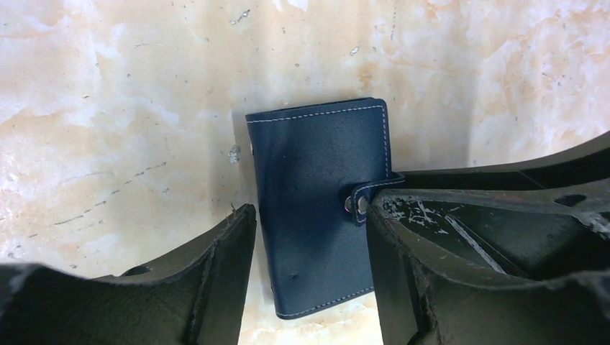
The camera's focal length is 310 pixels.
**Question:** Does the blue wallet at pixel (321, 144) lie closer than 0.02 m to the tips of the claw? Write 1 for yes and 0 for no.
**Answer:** 0

